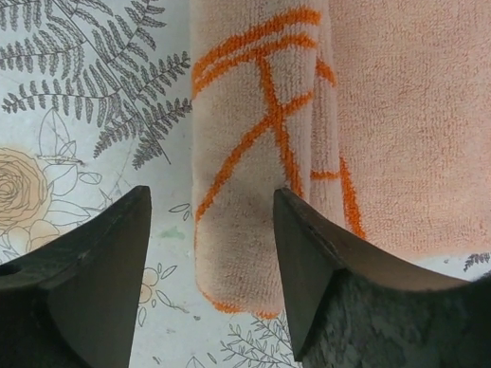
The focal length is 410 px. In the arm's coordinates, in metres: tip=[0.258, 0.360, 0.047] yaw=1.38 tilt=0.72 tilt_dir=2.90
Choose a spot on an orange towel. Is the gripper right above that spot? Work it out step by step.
Orange towel: at (403, 48)
Where the gripper would land: (209, 186)
Offset right in the image ≈ 0.079 m
Offset up in the image ≈ 0.054 m
Image right, in the arm's axes = (cos(yaw), sin(yaw)) = (cos(1.38), sin(1.38)) = (0.190, 0.982)
Image up, in the arm's axes = (-sin(yaw), cos(yaw)) = (-0.982, 0.190)
Move = offset right × image right + offset up × image up = 0.079 × (0.190, 0.982) + 0.054 × (-0.982, 0.190) = (-0.038, 0.088) m
New position = tip + move = (0.258, 0.360) + (-0.038, 0.088) = (0.220, 0.448) m
Distance to move = √((-0.038)² + 0.088²) = 0.096 m
Lined up (within 0.02 m)? 0.096 ≥ 0.02, so no
